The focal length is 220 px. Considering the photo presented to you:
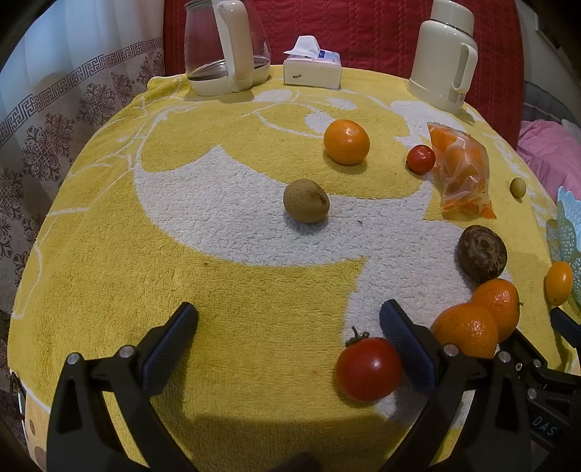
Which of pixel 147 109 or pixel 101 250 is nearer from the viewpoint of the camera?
pixel 101 250

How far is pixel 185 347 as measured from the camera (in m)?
0.09

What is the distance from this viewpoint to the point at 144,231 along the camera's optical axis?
0.14 metres

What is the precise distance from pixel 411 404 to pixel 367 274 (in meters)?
0.08

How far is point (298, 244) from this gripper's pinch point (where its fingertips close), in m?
0.03

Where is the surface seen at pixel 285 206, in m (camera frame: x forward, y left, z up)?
(0.135, 0.002, 0.020)

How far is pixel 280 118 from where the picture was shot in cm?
22.3

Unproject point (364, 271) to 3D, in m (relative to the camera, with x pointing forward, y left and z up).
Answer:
(0.123, -0.043, -0.018)

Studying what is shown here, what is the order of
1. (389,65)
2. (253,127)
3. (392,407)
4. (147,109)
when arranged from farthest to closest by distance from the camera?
(389,65)
(147,109)
(253,127)
(392,407)

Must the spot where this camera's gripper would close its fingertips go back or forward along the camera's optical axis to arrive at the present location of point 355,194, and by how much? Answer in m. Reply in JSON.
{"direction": "forward", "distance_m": 0.028}

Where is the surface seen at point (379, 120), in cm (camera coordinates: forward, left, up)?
(22.6, -11.0, 14.4)

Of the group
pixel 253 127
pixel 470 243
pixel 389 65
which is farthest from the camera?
pixel 389 65

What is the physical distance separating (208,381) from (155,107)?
0.39 m

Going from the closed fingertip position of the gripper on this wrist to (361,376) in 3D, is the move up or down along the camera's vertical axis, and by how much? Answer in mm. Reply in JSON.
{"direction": "down", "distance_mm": 18}

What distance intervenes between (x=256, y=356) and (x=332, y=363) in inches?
1.44

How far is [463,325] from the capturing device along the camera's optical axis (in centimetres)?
7.3

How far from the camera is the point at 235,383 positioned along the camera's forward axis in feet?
0.29

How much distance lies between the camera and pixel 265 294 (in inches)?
4.56

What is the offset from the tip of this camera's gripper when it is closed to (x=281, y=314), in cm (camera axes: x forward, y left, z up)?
(-2.1, 0.3, -0.3)

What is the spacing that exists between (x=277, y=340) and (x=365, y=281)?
0.189 ft

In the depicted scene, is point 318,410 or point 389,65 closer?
point 318,410

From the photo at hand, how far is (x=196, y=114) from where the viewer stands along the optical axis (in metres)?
0.24

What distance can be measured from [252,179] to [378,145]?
0.428 feet

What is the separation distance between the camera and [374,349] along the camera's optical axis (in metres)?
0.08

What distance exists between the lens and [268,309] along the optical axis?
0.11 metres

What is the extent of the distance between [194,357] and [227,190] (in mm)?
118
